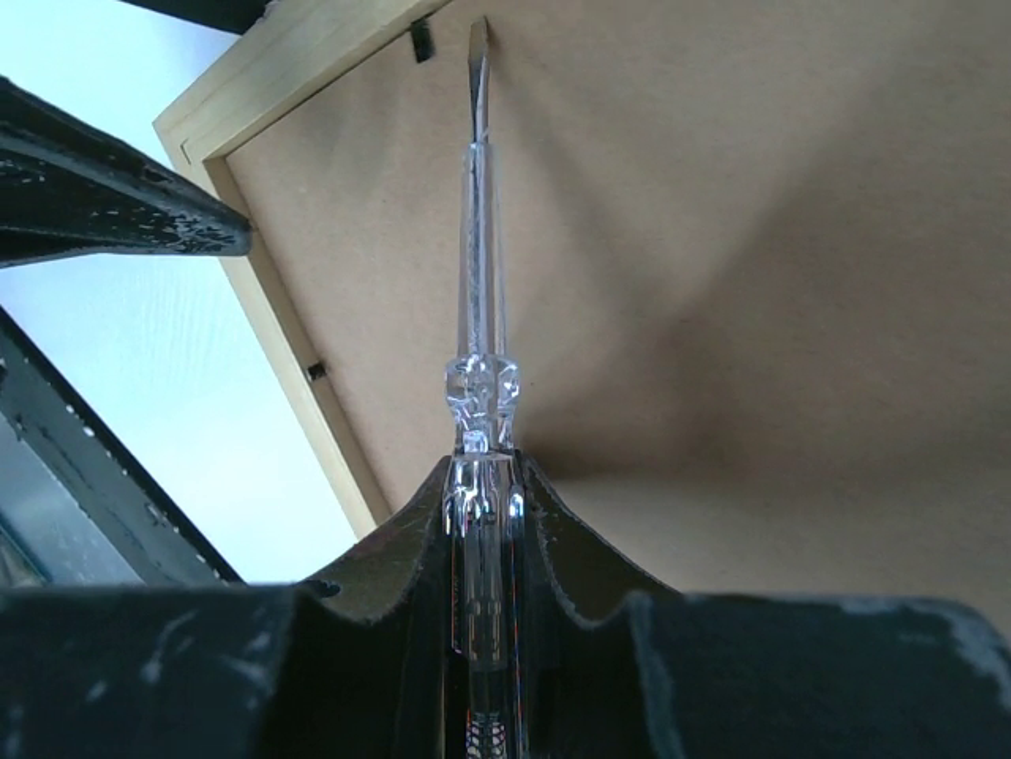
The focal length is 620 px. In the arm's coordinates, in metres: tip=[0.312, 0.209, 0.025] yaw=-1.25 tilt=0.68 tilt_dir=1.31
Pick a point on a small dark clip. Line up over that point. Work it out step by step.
Small dark clip: pixel (424, 40)
Where the gripper would land: (512, 448)
Offset right in the image: about -0.018 m
Offset up in the image: about 0.090 m
Image right, in the arm's axes = (cos(yaw), sin(yaw)) = (cos(-1.25), sin(-1.25)) = (0.315, -0.949)
Image up, in the arm's axes = (-sin(yaw), cos(yaw)) = (0.949, 0.315)
Move = offset right * image right + offset up * image up = -0.018 * (0.315, -0.949) + 0.090 * (0.949, 0.315) = (0.080, 0.045) m
Goal = tip + move = (0.312, 0.209) + (0.080, 0.045) = (0.392, 0.254) m
Distance to move = sqrt(0.080^2 + 0.045^2) = 0.092 m
Lined up before the move (within 0.02 m)? 0.092 >= 0.02, so no
